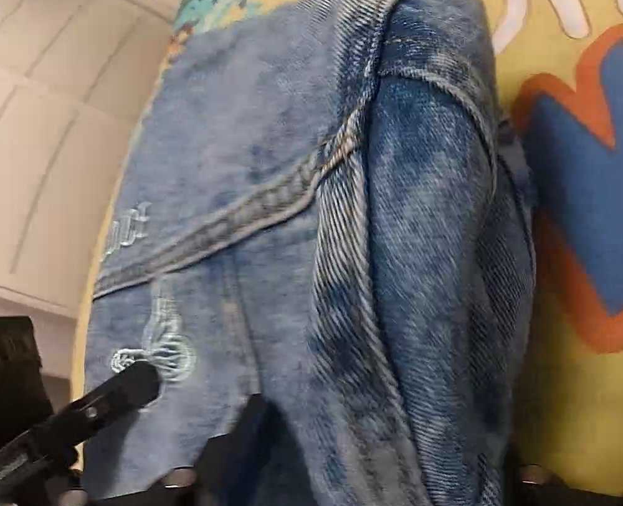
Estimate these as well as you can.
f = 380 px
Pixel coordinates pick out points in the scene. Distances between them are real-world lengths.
direct distance the point at <97, 397>–the point at <582, 47> ... 0.245 m
far object the point at <97, 397> vs the point at <184, 39> ... the point at <184, 39>
lens-to-point at <439, 396> distance ... 0.064 m
depth reading for the point at <407, 459> ... 0.063 m
depth of the point at <548, 231> ... 0.092 m
camera-nearest of the point at <142, 91> and the point at <582, 47> ... the point at <582, 47>
